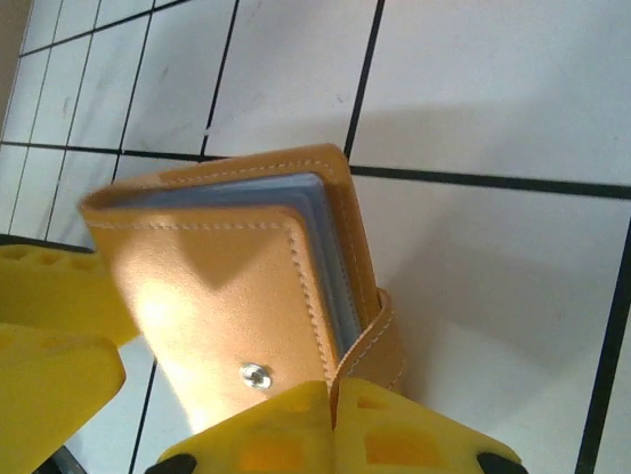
1. distance camera the point at (531, 109)
In centimetres, please. Number only.
13.4
2. distance camera the point at (435, 89)
In centimetres, please. Number only.
15.7
3. distance camera the point at (555, 74)
In centimetres, please. Number only.
13.1
4. distance camera the point at (460, 416)
In centimetres, please. Number only.
13.3
5. distance camera the point at (193, 8)
In centimetres, please. Number only.
27.4
6. distance camera the point at (597, 412)
In centimetres, please. Number only.
11.1
7. what depth is the point at (571, 298) at
In centimetres, please. Number only.
11.9
8. I want to know how far the point at (555, 74) is from the point at (460, 416). In centimetres, please. Number only.
10.5
